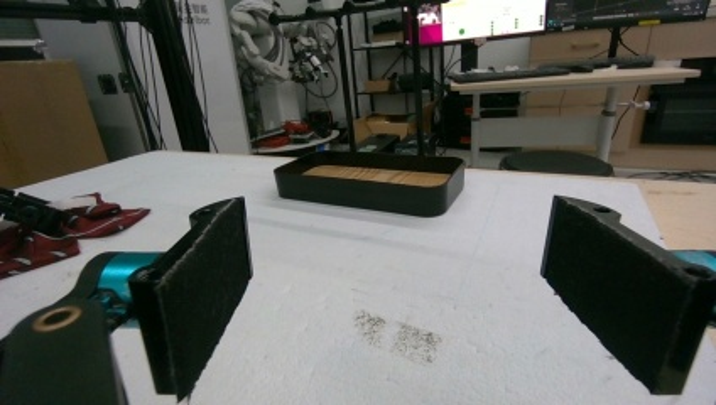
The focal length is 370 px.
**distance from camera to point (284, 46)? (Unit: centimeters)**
250.9 cm

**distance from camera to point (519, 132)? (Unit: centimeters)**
180.1 cm

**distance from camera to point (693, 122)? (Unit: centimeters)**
204.2 cm

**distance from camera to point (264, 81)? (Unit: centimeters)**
256.1 cm

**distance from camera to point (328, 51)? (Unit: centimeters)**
280.2 cm

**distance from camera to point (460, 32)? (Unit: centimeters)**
164.0 cm

